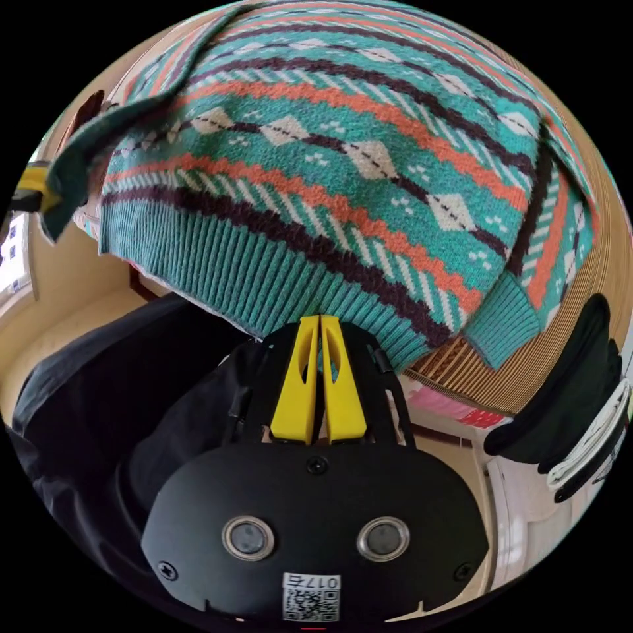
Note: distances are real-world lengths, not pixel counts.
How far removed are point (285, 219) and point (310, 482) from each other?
0.16 metres

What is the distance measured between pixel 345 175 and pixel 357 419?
14.5 cm

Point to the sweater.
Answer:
(369,151)

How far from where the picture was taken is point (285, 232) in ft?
0.44

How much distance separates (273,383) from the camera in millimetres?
76

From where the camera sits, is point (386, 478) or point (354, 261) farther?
point (354, 261)

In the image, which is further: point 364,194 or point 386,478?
point 364,194

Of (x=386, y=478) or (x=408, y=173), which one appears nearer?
(x=386, y=478)

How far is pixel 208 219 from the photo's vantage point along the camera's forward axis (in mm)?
139

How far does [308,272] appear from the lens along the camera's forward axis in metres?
0.15

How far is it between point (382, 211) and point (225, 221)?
131 mm

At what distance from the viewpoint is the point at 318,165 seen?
4.18 inches

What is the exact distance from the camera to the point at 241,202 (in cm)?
12.9

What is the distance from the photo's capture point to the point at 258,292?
0.16m

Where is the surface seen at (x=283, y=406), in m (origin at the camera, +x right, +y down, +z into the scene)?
(-0.012, 0.032, 0.067)

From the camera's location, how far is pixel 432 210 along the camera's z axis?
108 mm

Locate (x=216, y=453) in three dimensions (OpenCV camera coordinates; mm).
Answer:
(-31, 41, 45)

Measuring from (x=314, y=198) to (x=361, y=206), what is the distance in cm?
3.4
